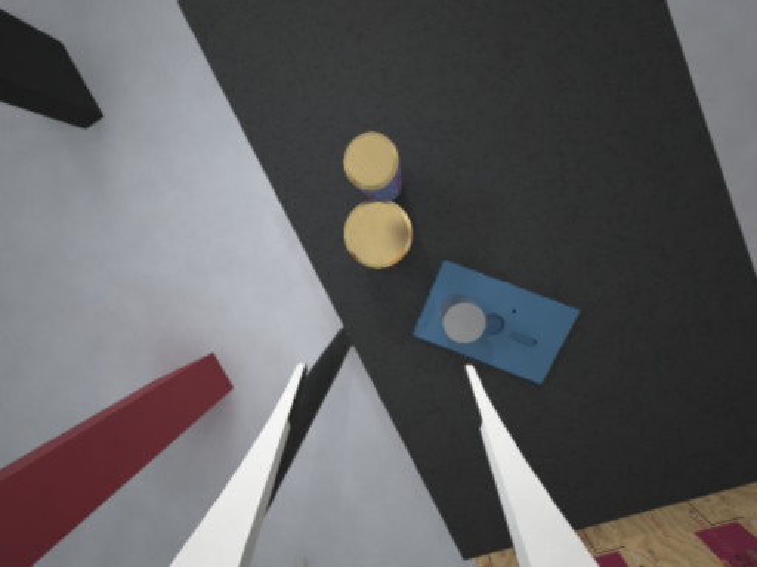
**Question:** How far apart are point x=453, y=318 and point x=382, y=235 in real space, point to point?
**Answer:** about 0.143 metres

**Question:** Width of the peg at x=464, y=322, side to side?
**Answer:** about 0.053 metres

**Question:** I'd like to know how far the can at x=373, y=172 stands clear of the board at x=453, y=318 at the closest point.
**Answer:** about 0.110 metres

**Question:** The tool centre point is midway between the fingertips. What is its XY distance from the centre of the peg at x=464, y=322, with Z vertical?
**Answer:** about 0.094 metres

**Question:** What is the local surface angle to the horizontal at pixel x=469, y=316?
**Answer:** about 0 degrees

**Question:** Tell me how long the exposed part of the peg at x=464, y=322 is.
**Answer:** about 0.051 metres

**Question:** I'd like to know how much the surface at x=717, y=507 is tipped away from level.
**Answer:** about 90 degrees

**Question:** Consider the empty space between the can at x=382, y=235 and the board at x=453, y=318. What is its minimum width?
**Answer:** about 0.054 metres

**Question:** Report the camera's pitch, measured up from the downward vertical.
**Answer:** about 12 degrees

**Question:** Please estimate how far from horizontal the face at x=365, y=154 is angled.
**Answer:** about 0 degrees

